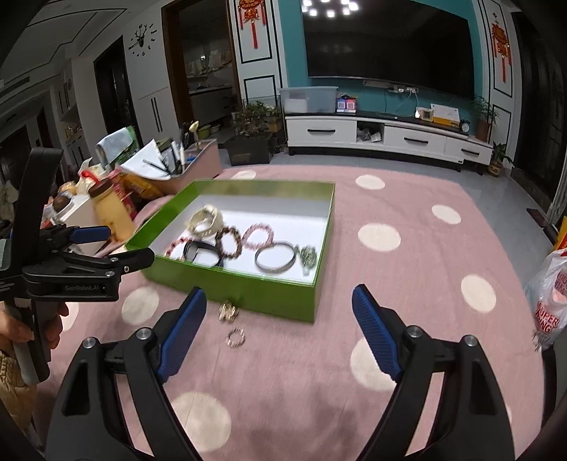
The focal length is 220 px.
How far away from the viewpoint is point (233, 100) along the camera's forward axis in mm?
3465

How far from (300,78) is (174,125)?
1666 millimetres

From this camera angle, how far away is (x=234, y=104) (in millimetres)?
3507

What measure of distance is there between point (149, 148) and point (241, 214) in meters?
0.389

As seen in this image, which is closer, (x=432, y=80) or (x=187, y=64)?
(x=432, y=80)

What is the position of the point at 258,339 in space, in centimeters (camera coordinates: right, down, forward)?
(-2.5, 12.3, 22.4)

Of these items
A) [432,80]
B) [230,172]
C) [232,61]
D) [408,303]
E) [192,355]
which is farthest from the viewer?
[232,61]

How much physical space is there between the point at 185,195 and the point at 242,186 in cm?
11.6

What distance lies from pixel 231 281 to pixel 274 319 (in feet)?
0.238

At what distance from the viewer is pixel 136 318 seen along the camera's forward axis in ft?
0.811

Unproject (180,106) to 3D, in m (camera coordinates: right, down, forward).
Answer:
(-1.242, -1.529, 2.185)

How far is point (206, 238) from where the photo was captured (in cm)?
36.8

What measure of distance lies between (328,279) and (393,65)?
2087 mm

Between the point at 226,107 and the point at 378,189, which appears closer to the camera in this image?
the point at 378,189

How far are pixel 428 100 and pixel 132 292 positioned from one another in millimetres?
2420

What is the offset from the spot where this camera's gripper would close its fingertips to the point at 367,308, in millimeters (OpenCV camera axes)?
(40, 0, -36)

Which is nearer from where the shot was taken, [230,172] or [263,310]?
[263,310]

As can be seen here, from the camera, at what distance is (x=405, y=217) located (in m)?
0.368

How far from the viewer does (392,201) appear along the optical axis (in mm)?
410

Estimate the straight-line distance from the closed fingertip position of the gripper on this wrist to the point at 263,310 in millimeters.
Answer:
125

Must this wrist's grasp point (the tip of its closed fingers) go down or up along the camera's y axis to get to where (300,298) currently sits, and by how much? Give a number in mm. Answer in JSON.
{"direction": "down", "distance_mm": 30}

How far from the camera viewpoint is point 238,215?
16.60 inches

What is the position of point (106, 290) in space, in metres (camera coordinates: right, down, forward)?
(-0.117, 0.041, 0.108)

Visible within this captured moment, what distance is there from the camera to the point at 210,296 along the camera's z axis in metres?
0.259

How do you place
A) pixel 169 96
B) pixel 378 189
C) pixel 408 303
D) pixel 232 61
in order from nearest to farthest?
pixel 408 303, pixel 378 189, pixel 232 61, pixel 169 96

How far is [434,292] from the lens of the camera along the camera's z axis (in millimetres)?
234

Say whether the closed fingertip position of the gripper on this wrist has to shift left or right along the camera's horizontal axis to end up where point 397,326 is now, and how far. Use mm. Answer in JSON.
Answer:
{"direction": "right", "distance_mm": 48}
